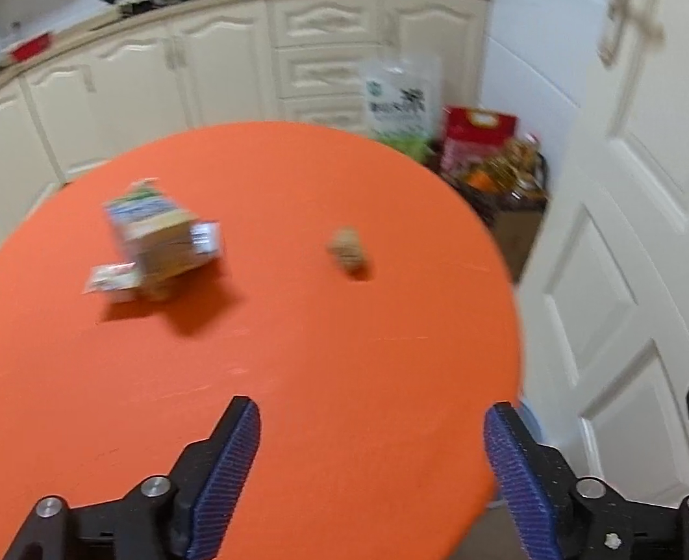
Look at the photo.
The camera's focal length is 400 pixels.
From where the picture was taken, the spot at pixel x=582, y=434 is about 65.6 cm away.
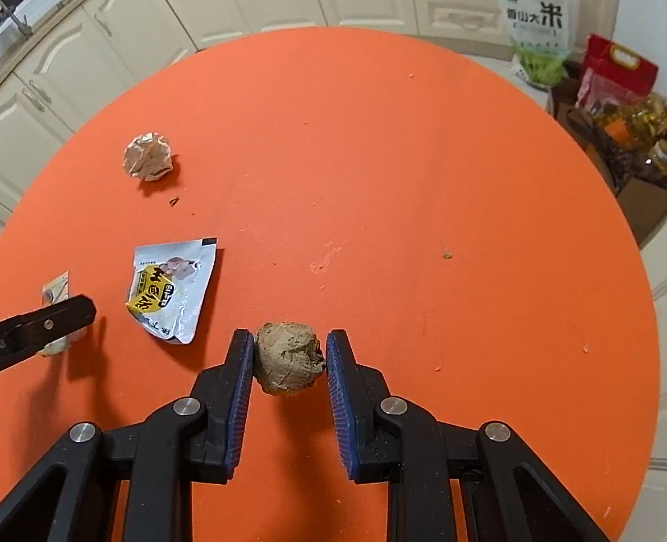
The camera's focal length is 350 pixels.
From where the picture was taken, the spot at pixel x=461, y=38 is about 109.5 cm away.
